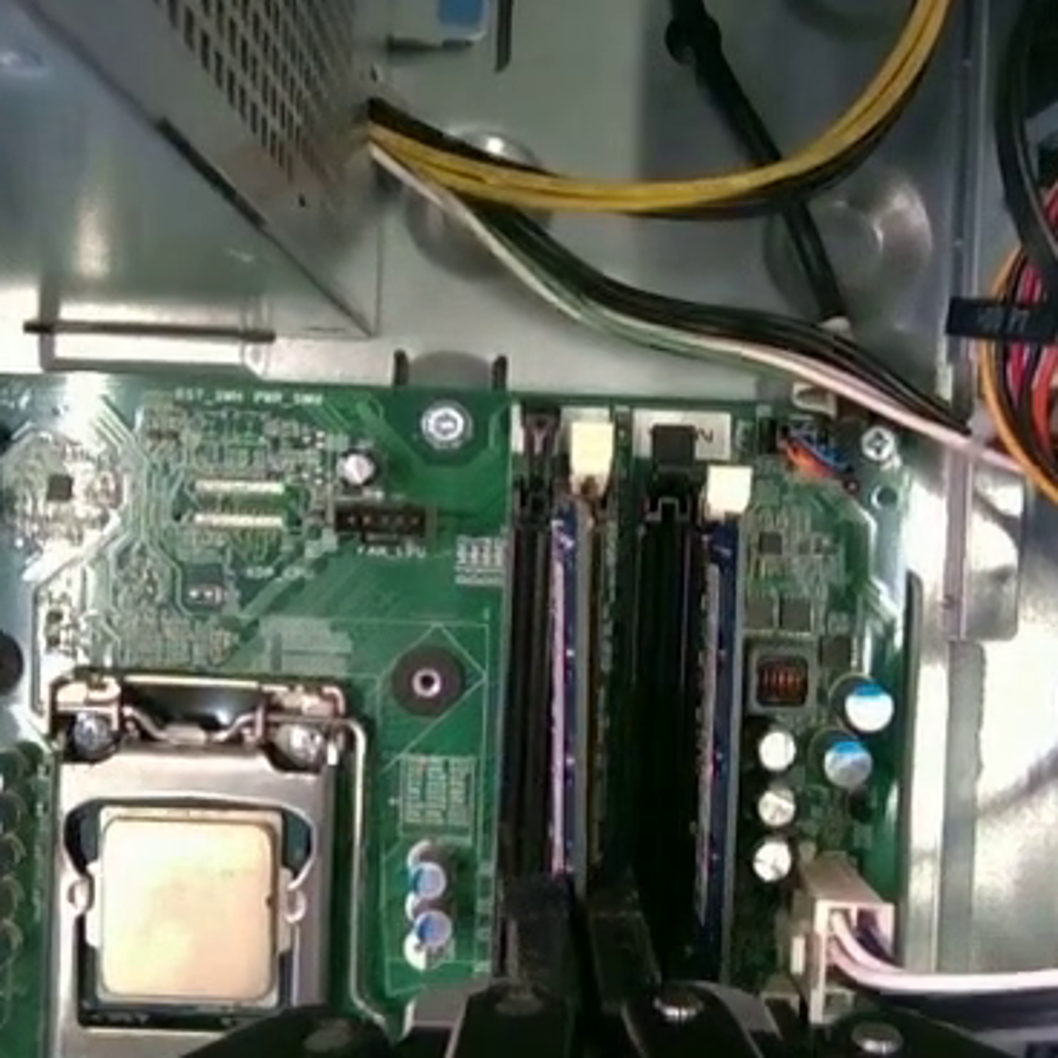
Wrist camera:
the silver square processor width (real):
1.2 inches.
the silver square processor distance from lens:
7.3 inches.
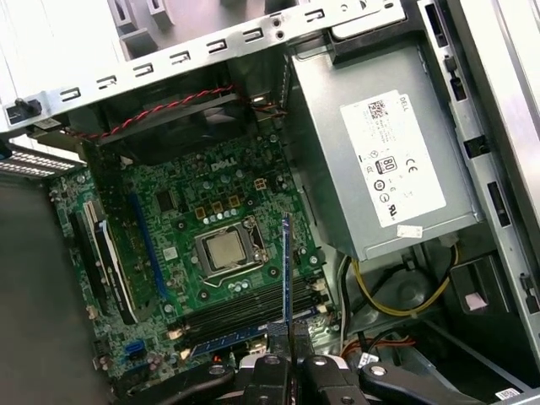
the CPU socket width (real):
2.6 inches.
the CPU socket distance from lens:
13.3 inches.
